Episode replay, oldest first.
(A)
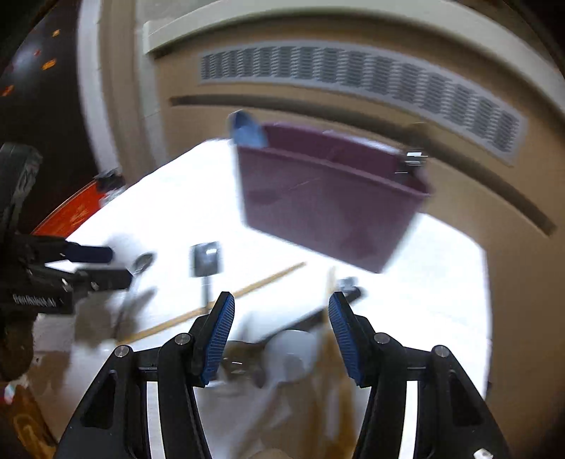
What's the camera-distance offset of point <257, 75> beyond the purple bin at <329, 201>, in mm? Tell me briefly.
I'd say 113 mm.
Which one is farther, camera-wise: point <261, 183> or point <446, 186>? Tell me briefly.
Point <446, 186> lies farther out.
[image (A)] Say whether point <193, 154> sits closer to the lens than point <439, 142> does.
no
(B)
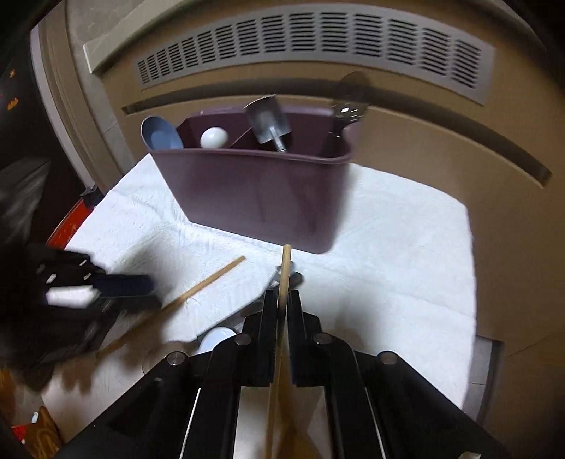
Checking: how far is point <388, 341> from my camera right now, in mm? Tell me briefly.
Around 147 mm.
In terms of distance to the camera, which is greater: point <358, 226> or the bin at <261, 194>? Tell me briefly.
It would be point <358, 226>.
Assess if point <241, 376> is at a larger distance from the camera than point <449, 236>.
no
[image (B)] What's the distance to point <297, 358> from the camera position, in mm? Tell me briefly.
Roughly 71 mm from the viewpoint.
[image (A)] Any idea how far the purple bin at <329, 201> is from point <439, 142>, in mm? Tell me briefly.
About 202 mm apart.
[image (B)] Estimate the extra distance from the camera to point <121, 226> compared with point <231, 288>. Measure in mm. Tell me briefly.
By about 67 mm.
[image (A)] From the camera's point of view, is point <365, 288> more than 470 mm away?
no
